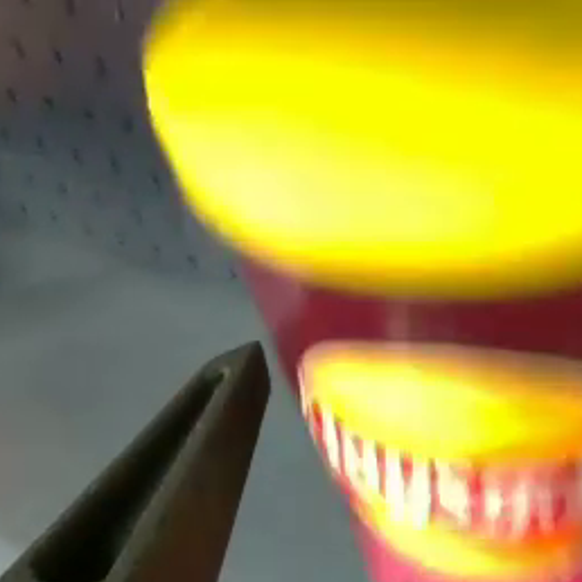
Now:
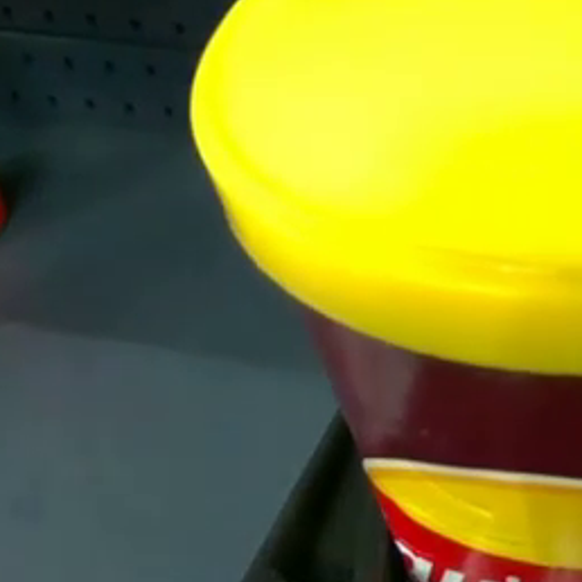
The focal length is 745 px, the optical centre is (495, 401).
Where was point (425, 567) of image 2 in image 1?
on the gripper
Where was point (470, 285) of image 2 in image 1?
moved
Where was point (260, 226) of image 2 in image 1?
on the gripper
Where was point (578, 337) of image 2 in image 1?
moved
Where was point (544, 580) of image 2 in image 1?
on the gripper
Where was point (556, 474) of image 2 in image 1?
on the gripper
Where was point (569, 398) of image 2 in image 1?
on the gripper
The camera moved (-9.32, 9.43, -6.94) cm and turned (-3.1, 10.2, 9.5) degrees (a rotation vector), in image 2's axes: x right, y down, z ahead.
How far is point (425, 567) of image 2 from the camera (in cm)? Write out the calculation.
In image 1: it moves with the camera, so can't triangulate
Depth ~ 8.4 cm
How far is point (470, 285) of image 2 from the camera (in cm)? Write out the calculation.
In image 1: it moved, so can't triangulate
Depth ~ 4.7 cm
